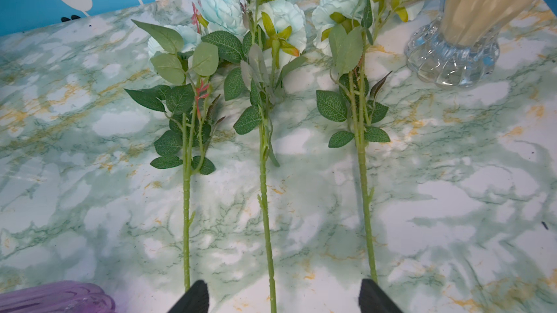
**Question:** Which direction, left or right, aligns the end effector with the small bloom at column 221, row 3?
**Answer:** left

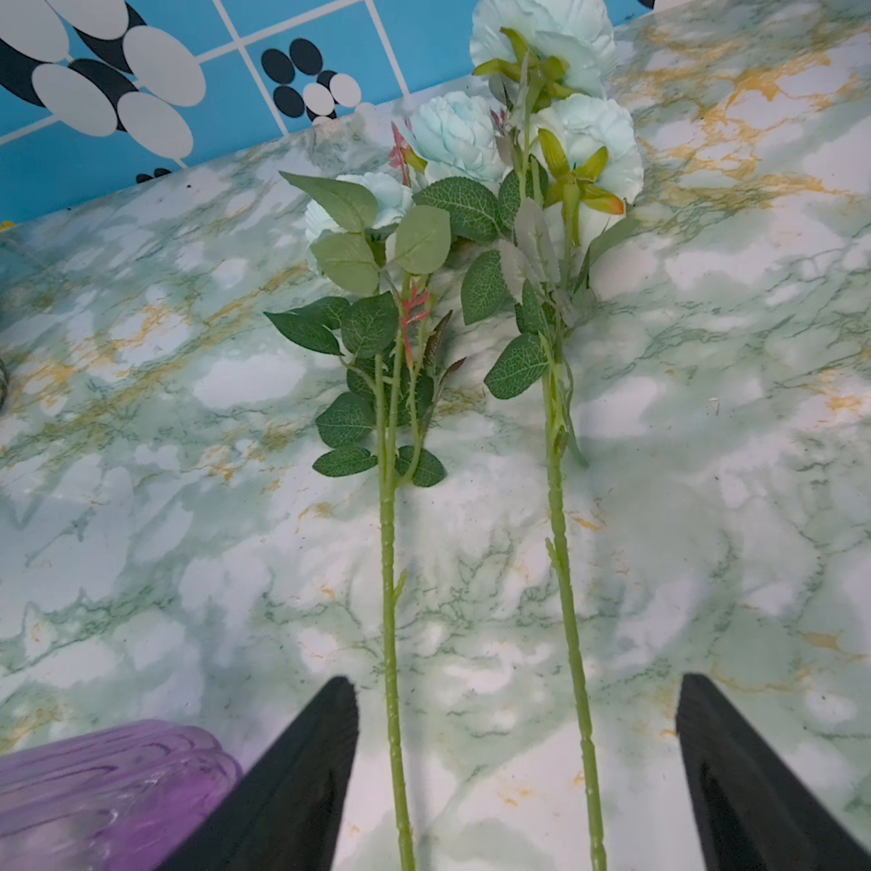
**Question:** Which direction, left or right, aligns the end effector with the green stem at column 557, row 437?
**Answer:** right

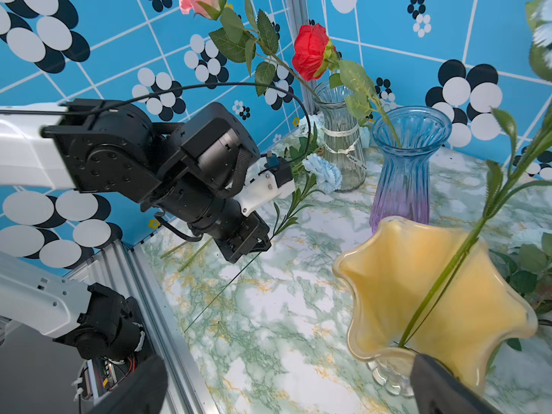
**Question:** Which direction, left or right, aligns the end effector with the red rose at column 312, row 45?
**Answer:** right

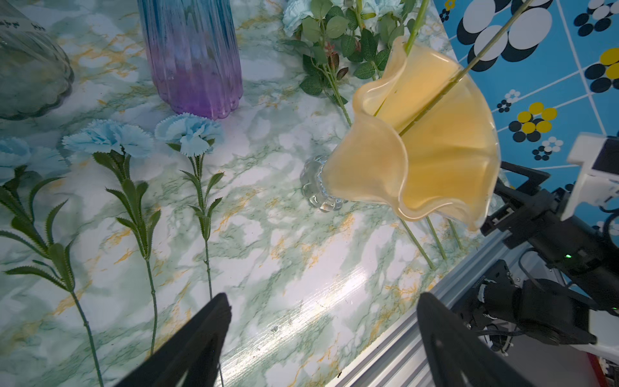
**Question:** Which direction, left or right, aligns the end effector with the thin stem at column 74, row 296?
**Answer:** left

